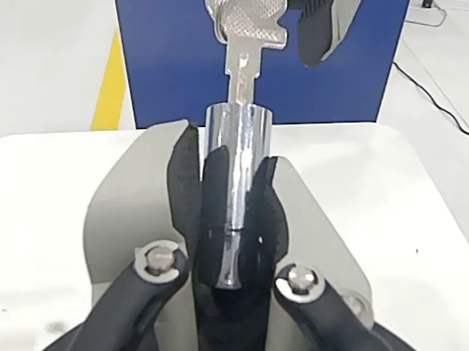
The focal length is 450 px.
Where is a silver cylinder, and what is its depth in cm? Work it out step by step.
Position in the image: (240, 127)
Edge pixels: (239, 103), (239, 287)
Apparent span = 287 - 103 = 184 px
Actual span ~ 4.8 cm
Distance = focal length * actual span / apparent span = 450 * 4.8 / 184 = 11.7 cm
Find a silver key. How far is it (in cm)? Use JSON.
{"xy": [243, 7], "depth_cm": 14.4}
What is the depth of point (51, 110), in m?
1.677
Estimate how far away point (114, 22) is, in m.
2.216
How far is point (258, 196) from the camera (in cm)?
11.5
